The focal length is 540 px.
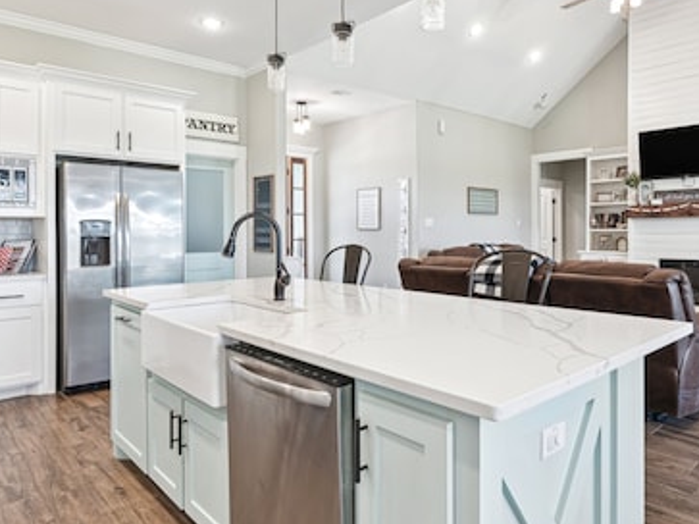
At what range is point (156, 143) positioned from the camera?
4517 millimetres

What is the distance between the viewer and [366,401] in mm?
1307

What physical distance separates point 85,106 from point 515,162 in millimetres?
7313

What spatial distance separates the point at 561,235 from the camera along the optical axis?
10.6 metres

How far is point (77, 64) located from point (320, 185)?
5.19m

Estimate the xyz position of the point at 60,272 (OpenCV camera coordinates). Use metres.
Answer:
(-2.14, 0.07, 4.09)

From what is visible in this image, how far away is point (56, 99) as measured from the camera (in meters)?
4.03

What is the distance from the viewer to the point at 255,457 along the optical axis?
169 cm

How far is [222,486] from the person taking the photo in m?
1.95

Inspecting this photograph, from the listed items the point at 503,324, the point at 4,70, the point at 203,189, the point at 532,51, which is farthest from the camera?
the point at 532,51

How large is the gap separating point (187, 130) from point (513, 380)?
4.59 m

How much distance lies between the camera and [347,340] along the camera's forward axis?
5.14 ft

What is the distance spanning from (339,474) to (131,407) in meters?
1.70

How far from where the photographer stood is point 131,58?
470 centimetres

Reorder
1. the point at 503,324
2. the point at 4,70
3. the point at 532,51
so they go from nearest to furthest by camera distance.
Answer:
the point at 503,324 < the point at 4,70 < the point at 532,51

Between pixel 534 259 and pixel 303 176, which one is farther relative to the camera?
pixel 303 176

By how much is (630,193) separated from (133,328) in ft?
24.6

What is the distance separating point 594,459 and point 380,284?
267 inches

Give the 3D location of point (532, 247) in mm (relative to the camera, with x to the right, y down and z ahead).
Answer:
(3388, -286, 9731)

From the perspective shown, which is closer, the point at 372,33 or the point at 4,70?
the point at 4,70

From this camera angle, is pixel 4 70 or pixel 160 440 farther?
pixel 4 70

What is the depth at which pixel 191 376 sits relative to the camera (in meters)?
1.99

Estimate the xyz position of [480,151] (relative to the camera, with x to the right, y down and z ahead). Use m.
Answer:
(2.21, -1.87, 8.78)
